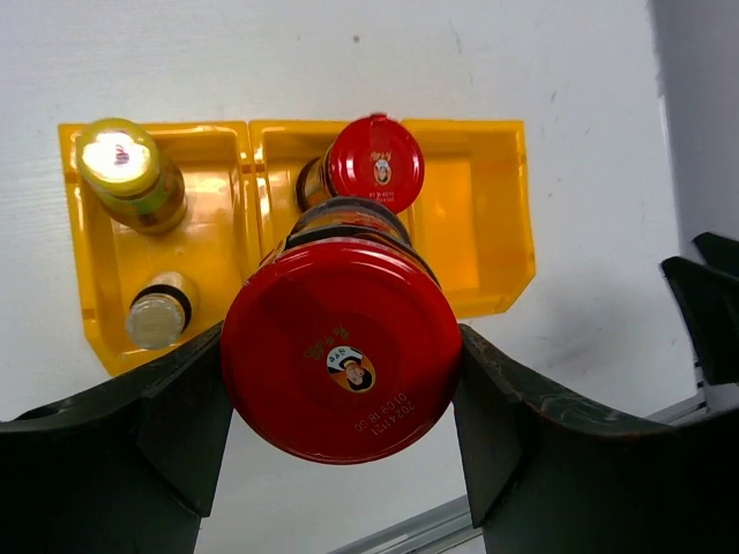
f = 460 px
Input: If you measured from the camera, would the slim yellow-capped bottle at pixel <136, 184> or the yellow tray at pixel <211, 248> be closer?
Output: The slim yellow-capped bottle.
